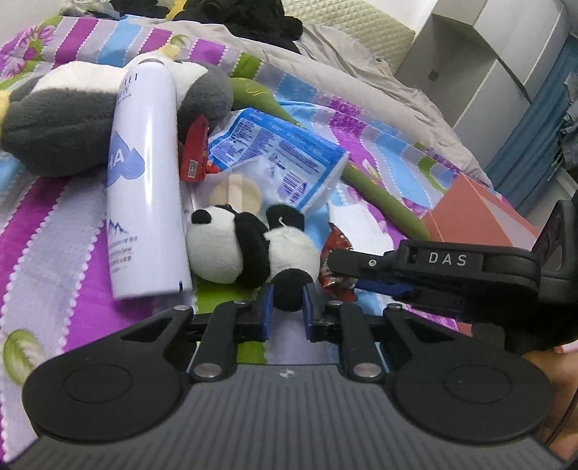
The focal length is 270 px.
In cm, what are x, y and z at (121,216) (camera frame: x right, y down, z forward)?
(-11.0, -0.8, 15.4)

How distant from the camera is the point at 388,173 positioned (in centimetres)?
50.0

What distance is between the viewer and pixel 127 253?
14.9 centimetres

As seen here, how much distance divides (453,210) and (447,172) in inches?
14.05

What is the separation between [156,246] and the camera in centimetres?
15.8

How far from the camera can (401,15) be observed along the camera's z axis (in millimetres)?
1417

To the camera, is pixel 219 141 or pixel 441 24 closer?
pixel 219 141

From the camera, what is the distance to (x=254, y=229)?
0.615 ft

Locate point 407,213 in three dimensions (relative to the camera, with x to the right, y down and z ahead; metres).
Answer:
(0.180, -0.021, 0.378)

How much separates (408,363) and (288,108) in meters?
0.51

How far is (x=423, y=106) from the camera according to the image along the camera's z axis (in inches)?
41.66

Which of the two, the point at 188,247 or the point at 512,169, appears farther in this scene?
the point at 512,169

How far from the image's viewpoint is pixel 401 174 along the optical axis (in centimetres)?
51.9

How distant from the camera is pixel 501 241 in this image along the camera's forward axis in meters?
0.25

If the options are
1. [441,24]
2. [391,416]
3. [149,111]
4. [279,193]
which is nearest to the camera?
[391,416]

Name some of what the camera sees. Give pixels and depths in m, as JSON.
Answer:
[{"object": "panda plush", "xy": [248, 246], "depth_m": 0.182}, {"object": "white spray bottle", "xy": [145, 180], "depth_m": 0.166}]

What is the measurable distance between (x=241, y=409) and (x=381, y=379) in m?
0.03

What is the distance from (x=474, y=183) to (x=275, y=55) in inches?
20.83
